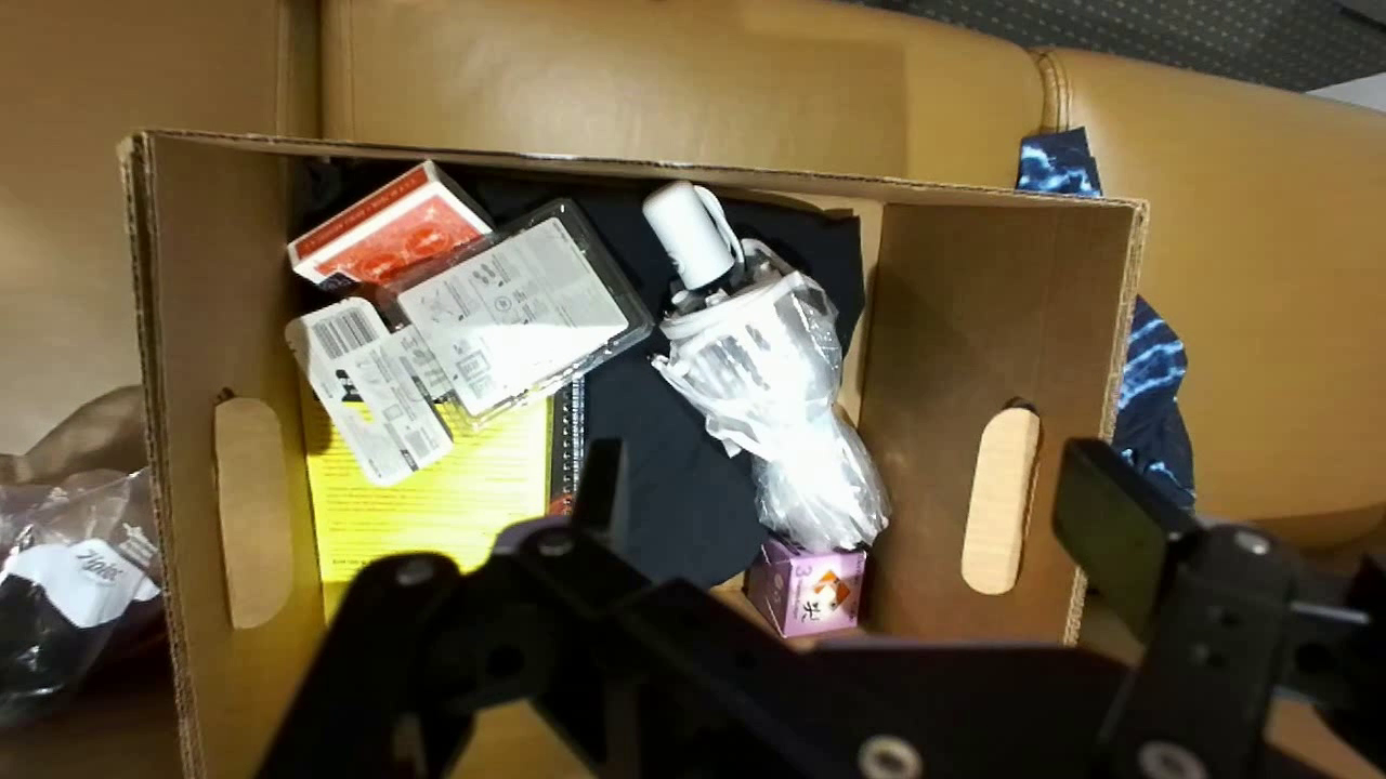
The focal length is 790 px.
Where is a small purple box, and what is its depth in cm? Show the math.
Location: (810, 590)
Edge pixels: (746, 583), (860, 599)
Apparent size = √((860 - 746)² + (599 - 583)²) = 115 px
Real size ≈ 8.1 cm
Distance = focal length × real size / apparent size = 790 × 8.1 / 115 = 55.6 cm
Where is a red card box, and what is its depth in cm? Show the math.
Location: (396, 233)
Edge pixels: (313, 282), (464, 192)
Apparent size = √((464 - 313)² + (282 - 192)²) = 176 px
Real size ≈ 9.9 cm
Distance = focal length × real size / apparent size = 790 × 9.9 / 176 = 44.4 cm
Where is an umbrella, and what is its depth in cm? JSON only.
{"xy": [769, 400], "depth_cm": 50.2}
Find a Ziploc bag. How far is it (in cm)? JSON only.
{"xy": [86, 595], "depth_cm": 42.4}
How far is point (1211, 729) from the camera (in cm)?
7.3
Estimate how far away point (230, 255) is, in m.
0.351
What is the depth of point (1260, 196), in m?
0.731
